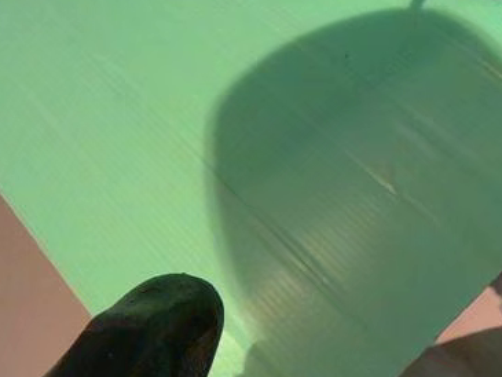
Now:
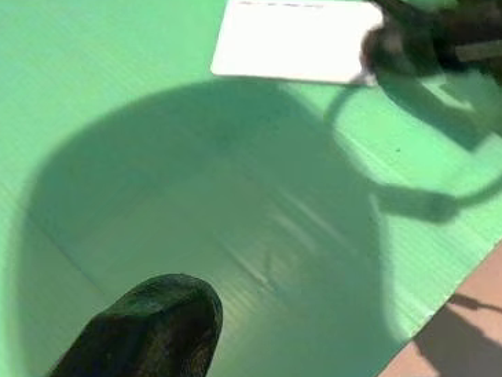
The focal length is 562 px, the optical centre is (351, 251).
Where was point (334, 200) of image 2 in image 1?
[461, 111]
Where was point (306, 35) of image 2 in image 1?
out of view
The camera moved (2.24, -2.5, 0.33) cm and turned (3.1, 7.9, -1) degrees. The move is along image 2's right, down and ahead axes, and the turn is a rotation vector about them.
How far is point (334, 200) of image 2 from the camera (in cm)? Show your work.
Same point in image 1: (461, 111)
Lens distortion: small
Corrected for the turn = (461, 111) rotated by (-3.1, -7.9, 1) degrees = (383, 146)
Shift in y = 146 − 200 = -54 px
Pixels from centre = 146 − 251 = -105 px
Depth = (focal length × move down − pixels from centre × move ahead) ÷ shift = (562 × (-2.5) − (-105) × 0.33) ÷ (-54) = (-1405 − (-34.65)) ÷ (-54) = -1370.35 ÷ (-54) = 25.4 cm
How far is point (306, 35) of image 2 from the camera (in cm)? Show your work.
Same point in image 1: out of view, so can't triangulate
Estimated depth ≈ 29.0 cm
